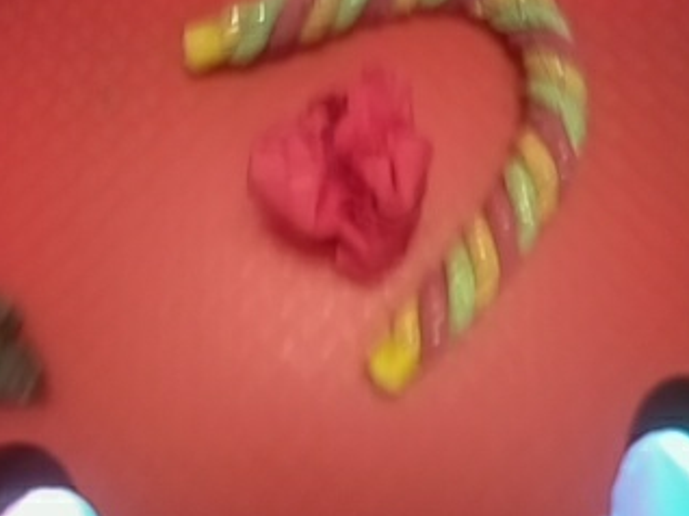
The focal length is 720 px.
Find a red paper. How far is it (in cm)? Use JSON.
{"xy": [341, 176], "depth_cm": 18.0}
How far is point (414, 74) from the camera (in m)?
0.22
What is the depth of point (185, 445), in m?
0.20
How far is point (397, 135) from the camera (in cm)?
17.5
